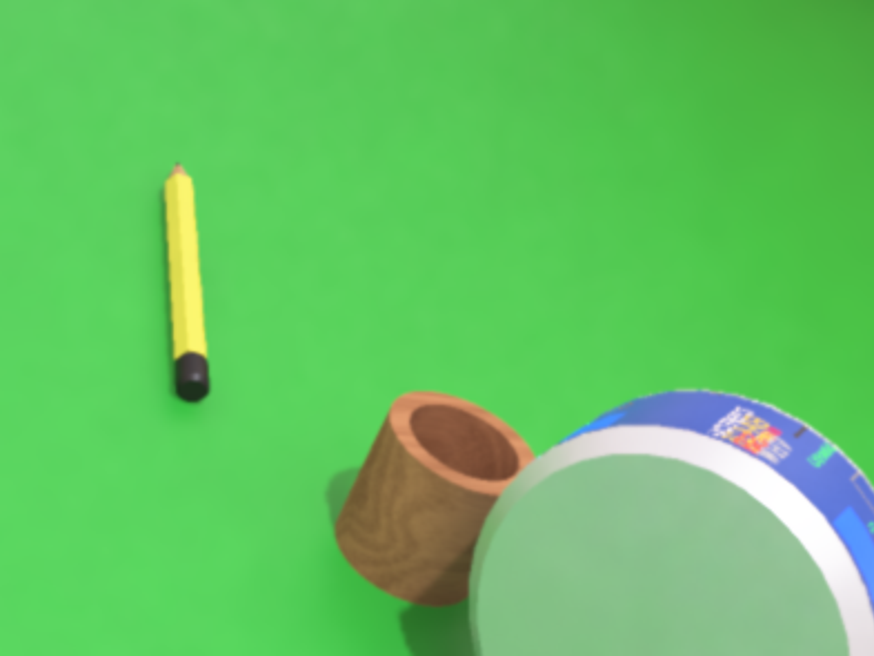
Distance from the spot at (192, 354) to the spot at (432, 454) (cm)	6
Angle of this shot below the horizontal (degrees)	26
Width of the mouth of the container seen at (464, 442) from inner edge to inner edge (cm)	3
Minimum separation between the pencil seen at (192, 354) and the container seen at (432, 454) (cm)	4
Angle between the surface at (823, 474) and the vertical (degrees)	78
